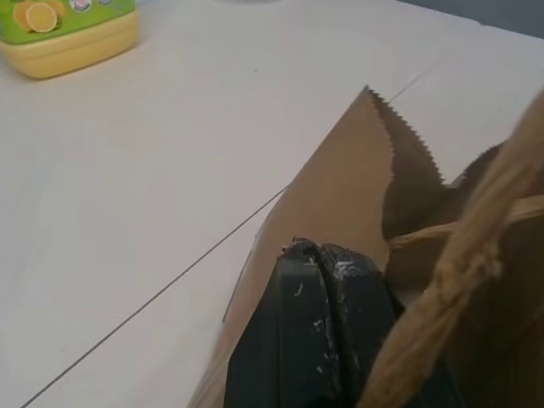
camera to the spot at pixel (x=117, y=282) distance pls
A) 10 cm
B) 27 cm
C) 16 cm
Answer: B) 27 cm
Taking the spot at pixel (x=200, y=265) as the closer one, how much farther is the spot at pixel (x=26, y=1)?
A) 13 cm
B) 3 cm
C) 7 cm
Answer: A) 13 cm
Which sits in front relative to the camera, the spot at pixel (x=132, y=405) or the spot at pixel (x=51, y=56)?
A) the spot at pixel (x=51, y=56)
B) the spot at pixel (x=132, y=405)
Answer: B) the spot at pixel (x=132, y=405)
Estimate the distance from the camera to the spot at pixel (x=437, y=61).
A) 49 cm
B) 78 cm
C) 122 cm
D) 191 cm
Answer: A) 49 cm
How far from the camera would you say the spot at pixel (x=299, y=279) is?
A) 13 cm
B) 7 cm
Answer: B) 7 cm
